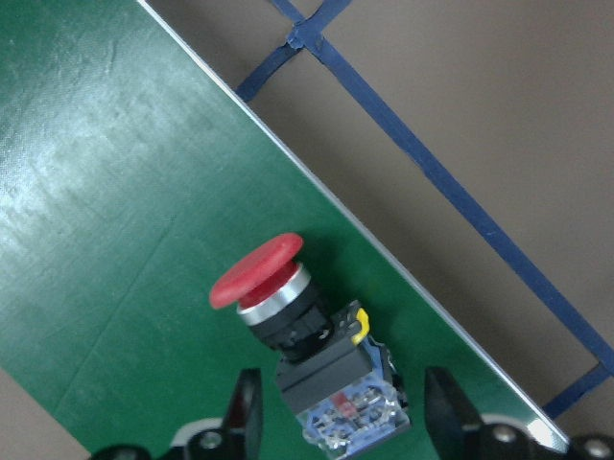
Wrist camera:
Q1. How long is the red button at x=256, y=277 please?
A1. 1.5 in

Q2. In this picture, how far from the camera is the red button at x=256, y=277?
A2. 6.0 in

